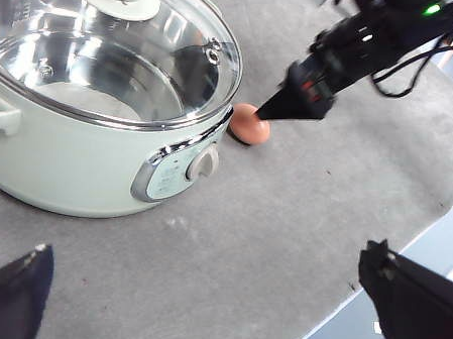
Q: With y growing downward, would a filter keeping objects whose y is greater than the y of the pot handle @ (x=5, y=120) keep the lid @ (x=102, y=6)?
A: no
Q: If the reddish-brown egg @ (x=252, y=130) and the lid @ (x=102, y=6) were swept leftward together in the camera's view, which of the reddish-brown egg @ (x=252, y=130) or the lid @ (x=102, y=6) would be at the back, liable to be bumped from behind?
A: the reddish-brown egg
Q: If I poke the lid @ (x=102, y=6) on its right side, will it slide toward the centre of the photo?
A: no
Q: To bring the pot handle @ (x=5, y=120) toward the reddish-brown egg @ (x=252, y=130), should the gripper drag it rightward in the image?
A: yes
Q: If the items were numbered upward starting from the bottom of the picture, which of the pot handle @ (x=5, y=120) or the lid @ (x=102, y=6) gets the larger number?
A: the lid
